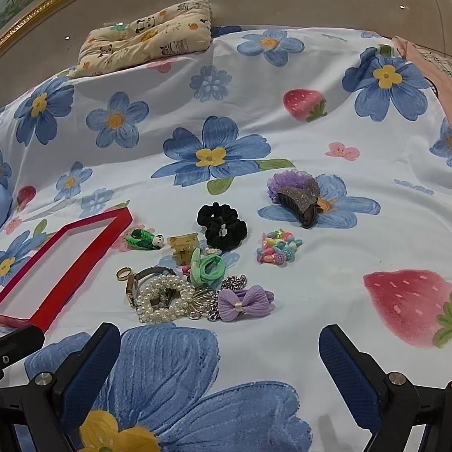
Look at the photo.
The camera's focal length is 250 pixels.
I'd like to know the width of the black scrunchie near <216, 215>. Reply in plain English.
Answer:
Roughly 0.048 m.
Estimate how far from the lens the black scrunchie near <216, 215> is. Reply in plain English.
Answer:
That's 0.357 m.
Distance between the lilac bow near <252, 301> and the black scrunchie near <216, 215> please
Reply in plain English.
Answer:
It's about 0.176 m.
